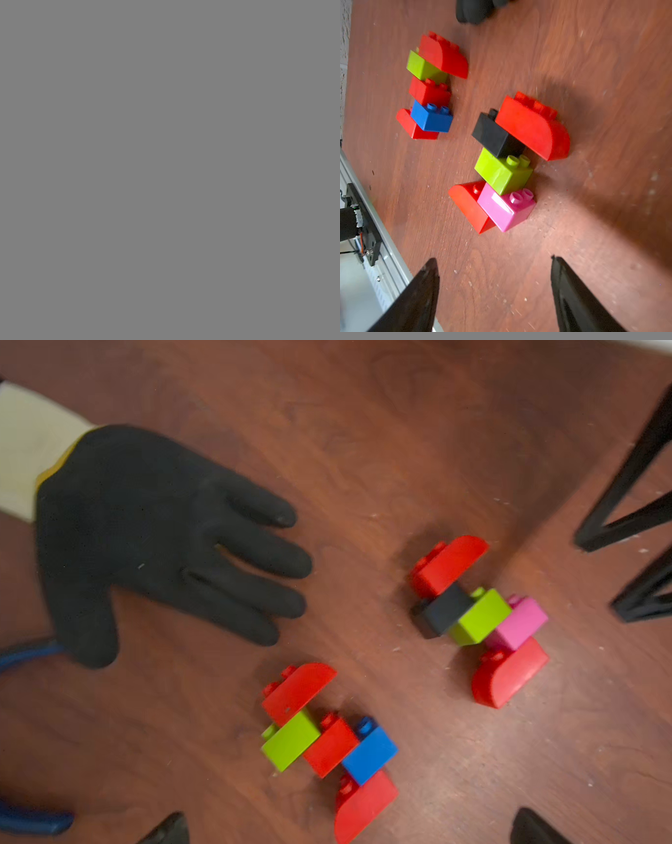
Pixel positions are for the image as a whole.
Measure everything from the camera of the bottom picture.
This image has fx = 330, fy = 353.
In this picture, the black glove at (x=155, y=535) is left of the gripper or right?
Left.

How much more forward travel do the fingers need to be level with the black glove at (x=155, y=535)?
Roughly 15.2 cm.

